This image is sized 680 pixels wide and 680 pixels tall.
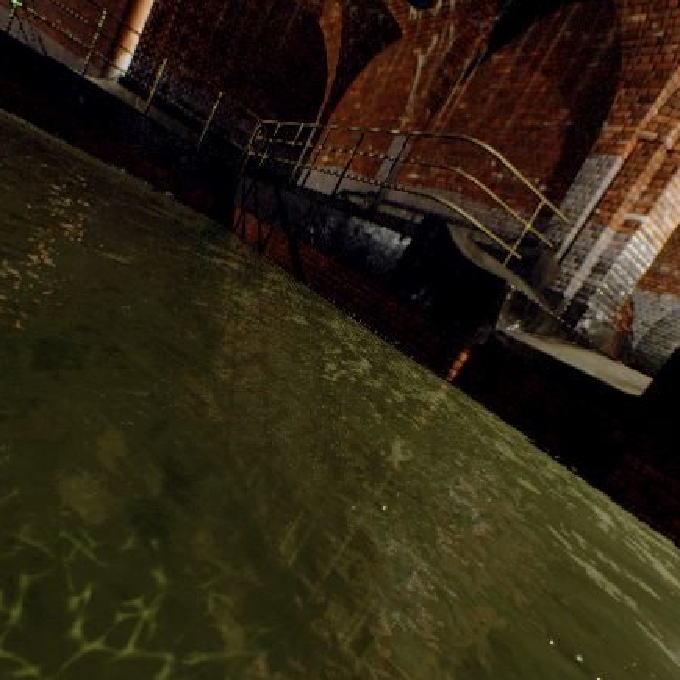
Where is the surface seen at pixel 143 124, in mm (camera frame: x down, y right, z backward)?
(-4474, -4187, -11009)

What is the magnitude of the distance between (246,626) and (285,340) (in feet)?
13.8

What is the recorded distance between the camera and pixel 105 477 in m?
7.12

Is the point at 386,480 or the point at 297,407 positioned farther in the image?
the point at 297,407

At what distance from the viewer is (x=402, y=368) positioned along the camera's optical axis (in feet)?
18.8

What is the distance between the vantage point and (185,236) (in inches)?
482

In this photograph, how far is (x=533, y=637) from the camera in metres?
3.59

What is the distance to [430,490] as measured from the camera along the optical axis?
504 cm

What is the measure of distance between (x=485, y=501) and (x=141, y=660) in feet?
12.3

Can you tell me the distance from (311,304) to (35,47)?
1891cm

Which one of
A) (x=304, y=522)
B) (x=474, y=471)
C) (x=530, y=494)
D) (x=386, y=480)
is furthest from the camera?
(x=304, y=522)

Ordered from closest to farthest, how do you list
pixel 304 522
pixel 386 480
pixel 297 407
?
pixel 386 480 < pixel 304 522 < pixel 297 407

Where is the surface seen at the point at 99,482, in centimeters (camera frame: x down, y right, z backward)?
(209, -351, -696)

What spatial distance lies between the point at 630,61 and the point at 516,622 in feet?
23.7

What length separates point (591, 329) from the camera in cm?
691

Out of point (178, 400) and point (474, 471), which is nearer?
point (474, 471)

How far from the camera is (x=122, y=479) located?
722 centimetres

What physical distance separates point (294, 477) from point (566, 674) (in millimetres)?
3932

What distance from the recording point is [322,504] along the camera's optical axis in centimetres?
593

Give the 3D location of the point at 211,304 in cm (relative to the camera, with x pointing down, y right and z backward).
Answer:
(-72, -283, -1105)

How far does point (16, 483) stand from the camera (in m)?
6.32

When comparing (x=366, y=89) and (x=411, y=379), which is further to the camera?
(x=366, y=89)

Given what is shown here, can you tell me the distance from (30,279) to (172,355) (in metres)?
3.47
